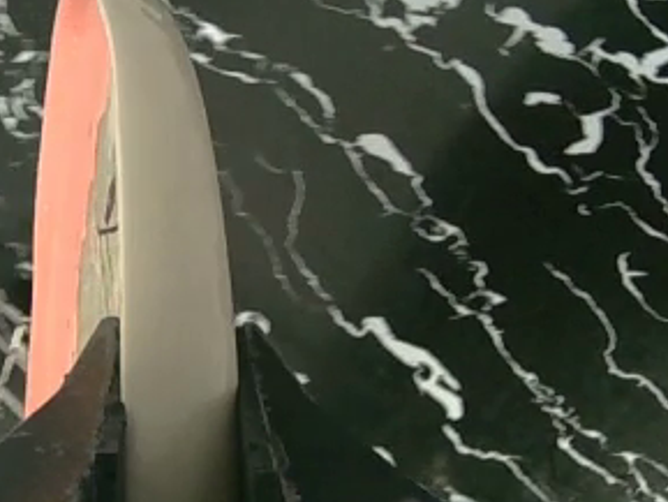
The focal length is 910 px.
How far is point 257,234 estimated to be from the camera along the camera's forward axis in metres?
0.40

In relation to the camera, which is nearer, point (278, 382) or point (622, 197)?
point (278, 382)

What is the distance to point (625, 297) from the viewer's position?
32.0 centimetres

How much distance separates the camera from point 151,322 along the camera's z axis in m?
0.10

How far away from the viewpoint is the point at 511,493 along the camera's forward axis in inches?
13.72

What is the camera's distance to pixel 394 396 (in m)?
0.37

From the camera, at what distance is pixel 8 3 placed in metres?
0.47

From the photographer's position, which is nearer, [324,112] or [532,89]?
[532,89]

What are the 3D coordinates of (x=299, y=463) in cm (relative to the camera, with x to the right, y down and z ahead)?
(-0.4, 2.1, 8.9)

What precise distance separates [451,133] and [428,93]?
18 mm

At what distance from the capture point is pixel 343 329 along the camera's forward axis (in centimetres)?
38.0

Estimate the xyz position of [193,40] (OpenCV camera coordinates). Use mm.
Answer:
(-65, -96, 407)

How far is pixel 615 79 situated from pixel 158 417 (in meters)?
0.25

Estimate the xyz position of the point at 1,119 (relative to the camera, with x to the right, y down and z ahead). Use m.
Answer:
(-0.186, -0.074, 0.486)

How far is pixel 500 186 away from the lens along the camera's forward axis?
339mm

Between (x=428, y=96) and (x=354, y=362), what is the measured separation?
0.11 m

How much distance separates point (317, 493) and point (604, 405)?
0.870 ft

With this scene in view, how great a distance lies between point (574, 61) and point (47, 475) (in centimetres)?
27.4

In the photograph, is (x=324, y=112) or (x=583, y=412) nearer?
(x=583, y=412)

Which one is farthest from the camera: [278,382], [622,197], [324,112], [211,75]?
[211,75]

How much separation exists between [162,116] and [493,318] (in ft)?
0.80

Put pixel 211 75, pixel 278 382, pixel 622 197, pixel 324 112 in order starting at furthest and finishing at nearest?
1. pixel 211 75
2. pixel 324 112
3. pixel 622 197
4. pixel 278 382

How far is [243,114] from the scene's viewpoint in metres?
0.40
